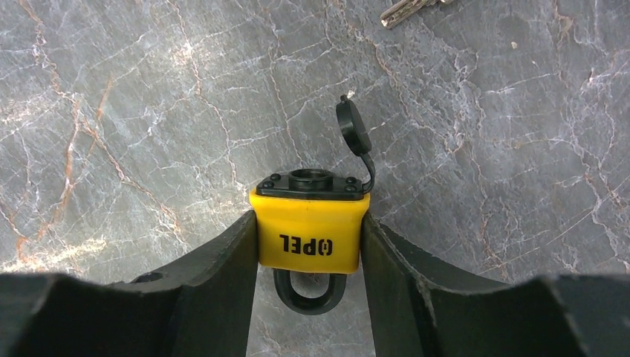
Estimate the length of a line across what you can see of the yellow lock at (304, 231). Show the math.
True size ≈ 4.2 cm
Opposite edges: (258, 229), (359, 234)
Size in pixels = √((359 - 258)² + (234 - 229)²) = 101 px
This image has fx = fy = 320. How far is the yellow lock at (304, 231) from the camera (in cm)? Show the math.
Depth = focal length · true size / size in pixels = 320 · 4.2 / 101 = 13.3 cm
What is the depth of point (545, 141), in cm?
14.8
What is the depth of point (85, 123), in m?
0.153
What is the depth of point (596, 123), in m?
0.146
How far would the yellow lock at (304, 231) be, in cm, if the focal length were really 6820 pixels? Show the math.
Depth = focal length · true size / size in pixels = 6820 · 4.2 / 101 = 283.6 cm
